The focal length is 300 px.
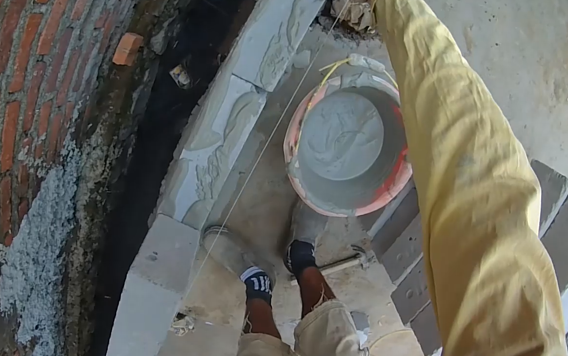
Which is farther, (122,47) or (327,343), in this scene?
(122,47)

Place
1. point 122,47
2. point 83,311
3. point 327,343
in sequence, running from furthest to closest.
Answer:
point 83,311 > point 122,47 > point 327,343

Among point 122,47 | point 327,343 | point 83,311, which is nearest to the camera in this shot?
point 327,343

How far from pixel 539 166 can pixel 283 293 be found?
0.852 meters

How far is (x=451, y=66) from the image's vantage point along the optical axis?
205 millimetres

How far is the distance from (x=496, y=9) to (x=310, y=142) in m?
0.738

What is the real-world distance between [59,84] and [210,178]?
0.471 m

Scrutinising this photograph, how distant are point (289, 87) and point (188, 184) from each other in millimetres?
343

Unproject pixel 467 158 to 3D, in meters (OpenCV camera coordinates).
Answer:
(0.128, -0.015, 0.181)

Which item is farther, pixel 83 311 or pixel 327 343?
pixel 83 311

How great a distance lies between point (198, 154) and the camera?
0.546m

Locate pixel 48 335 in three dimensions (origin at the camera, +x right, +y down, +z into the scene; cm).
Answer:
(-110.9, 74.0, 94.3)

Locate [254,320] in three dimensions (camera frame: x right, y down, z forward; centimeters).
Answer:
(-6.8, 34.6, 67.5)

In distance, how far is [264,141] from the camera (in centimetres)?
76.9

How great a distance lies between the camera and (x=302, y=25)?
18.62 inches

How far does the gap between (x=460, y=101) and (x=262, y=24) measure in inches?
15.00

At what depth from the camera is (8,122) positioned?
1.354ft

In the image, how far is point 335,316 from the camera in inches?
22.51

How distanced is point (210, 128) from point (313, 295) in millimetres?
430

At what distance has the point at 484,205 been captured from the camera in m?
0.164

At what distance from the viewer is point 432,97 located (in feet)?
0.697

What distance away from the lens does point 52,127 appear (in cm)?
60.3
